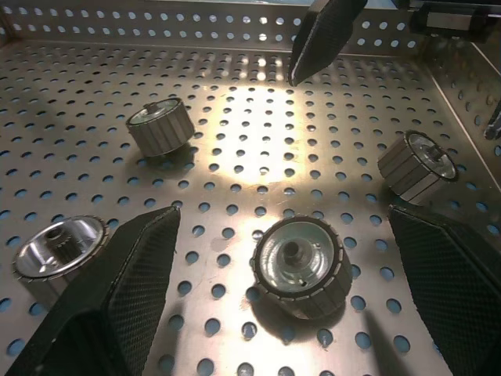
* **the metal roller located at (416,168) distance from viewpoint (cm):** 14.9
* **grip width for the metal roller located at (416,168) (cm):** 3.5
